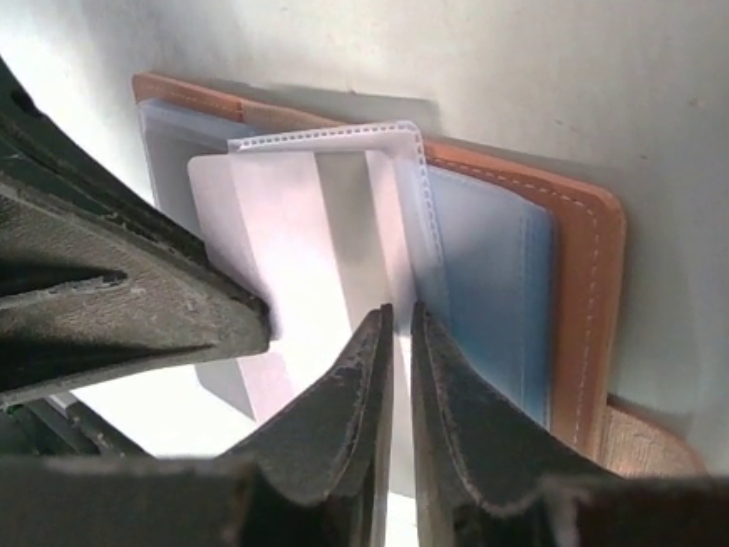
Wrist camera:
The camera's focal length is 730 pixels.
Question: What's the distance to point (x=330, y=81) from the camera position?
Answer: Maybe 6.0 in.

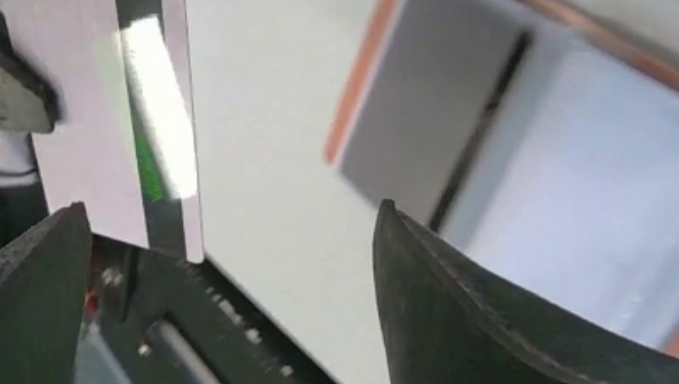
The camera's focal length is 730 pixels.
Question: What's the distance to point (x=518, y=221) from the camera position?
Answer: Maybe 9.8 in.

